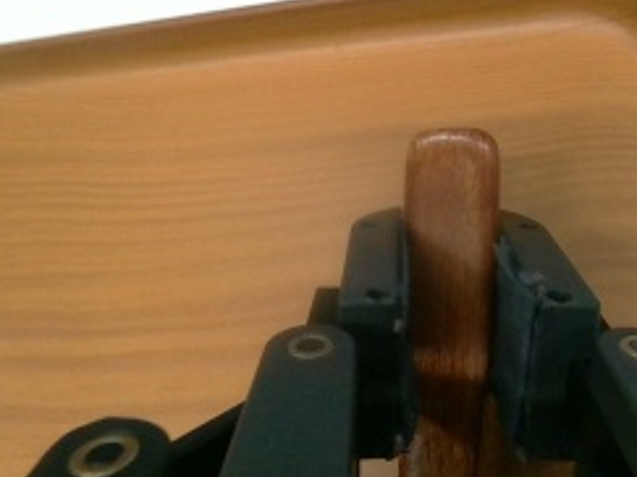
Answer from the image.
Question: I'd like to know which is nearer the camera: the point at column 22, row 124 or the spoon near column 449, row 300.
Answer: spoon near column 449, row 300

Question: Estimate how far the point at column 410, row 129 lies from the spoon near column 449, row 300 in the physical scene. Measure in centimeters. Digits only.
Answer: 6.3

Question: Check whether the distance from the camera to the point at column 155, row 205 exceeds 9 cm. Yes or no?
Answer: yes

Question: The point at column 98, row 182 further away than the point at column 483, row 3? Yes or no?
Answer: yes

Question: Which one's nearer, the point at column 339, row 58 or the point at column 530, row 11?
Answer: point at column 530, row 11

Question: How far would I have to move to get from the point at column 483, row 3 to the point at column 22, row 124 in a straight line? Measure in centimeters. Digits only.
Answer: 14.8

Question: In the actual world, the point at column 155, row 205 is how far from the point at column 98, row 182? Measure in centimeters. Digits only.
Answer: 2.4

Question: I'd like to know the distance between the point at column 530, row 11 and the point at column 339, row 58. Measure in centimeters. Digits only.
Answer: 5.1

